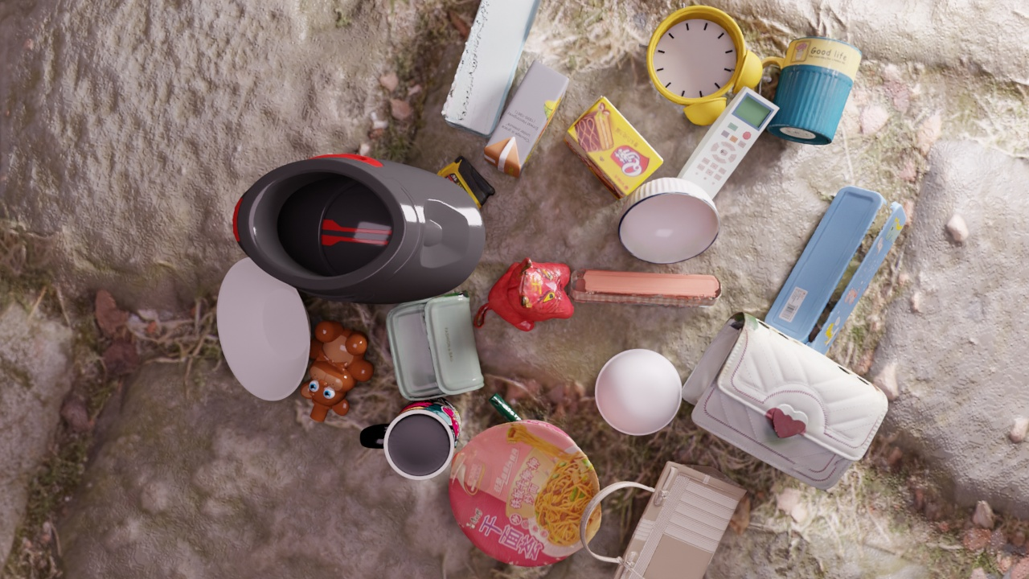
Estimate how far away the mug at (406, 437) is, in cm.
89.2
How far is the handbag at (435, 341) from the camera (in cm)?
90.4
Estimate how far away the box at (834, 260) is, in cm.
91.4
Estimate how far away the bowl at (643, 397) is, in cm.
91.6
